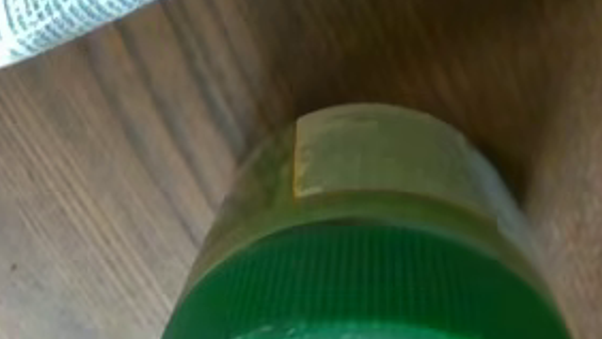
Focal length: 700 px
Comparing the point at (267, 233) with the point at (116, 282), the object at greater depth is the point at (116, 282).
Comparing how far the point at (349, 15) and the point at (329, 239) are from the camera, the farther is the point at (349, 15).
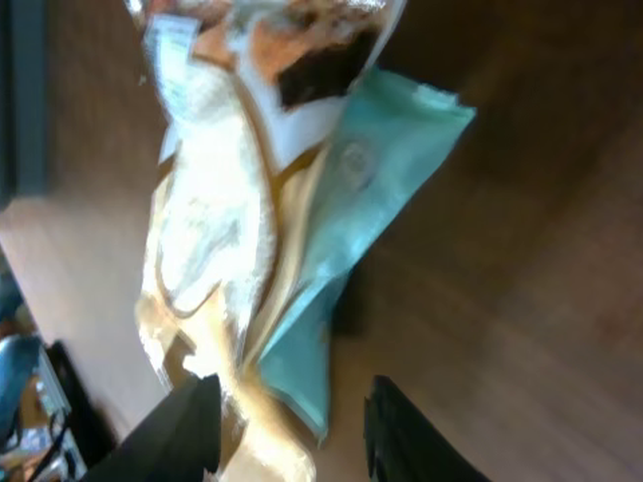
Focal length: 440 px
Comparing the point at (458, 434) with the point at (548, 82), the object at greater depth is the point at (458, 434).
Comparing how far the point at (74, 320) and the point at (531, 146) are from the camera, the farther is the point at (74, 320).
